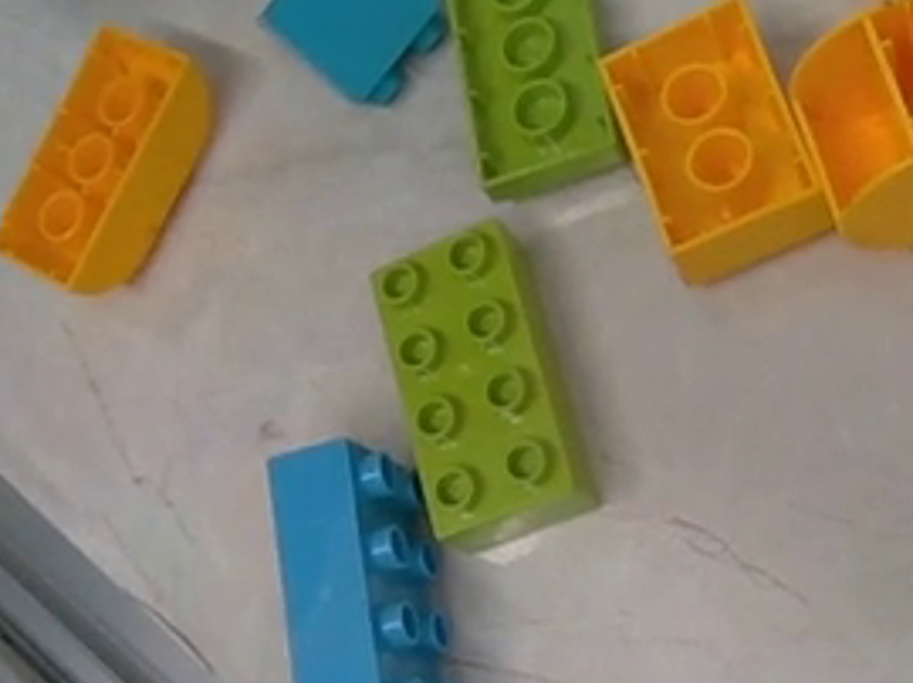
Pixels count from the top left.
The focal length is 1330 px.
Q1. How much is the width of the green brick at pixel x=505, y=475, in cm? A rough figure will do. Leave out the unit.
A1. 3

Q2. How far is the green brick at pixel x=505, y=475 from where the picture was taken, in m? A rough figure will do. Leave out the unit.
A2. 0.27

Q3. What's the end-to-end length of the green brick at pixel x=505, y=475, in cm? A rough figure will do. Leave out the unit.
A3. 7

